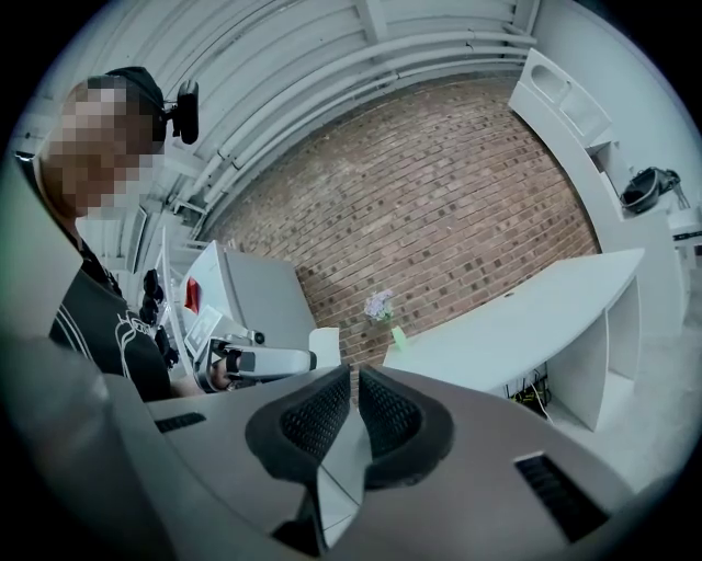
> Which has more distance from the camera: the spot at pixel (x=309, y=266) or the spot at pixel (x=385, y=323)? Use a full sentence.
When the spot at pixel (x=385, y=323) and the spot at pixel (x=309, y=266) are compared by camera distance, the farther is the spot at pixel (x=309, y=266).
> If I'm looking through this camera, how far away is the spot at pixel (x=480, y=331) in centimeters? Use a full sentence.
Seen from the camera, the spot at pixel (x=480, y=331) lies at a depth of 58.3 cm.
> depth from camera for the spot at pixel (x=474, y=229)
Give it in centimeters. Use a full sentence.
Along the camera's viewing axis, the spot at pixel (x=474, y=229) is 85.7 cm out.
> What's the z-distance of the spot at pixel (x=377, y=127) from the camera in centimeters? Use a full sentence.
The distance between the camera and the spot at pixel (x=377, y=127) comes out to 103.4 cm.
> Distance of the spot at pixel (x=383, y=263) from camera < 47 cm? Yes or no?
No
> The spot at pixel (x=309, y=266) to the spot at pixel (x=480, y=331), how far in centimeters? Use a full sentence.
The spot at pixel (x=480, y=331) lies at a distance from the spot at pixel (x=309, y=266) of about 109.2 cm.
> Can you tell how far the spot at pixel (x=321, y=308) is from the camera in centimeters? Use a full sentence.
The range from the camera to the spot at pixel (x=321, y=308) is 114.9 cm.
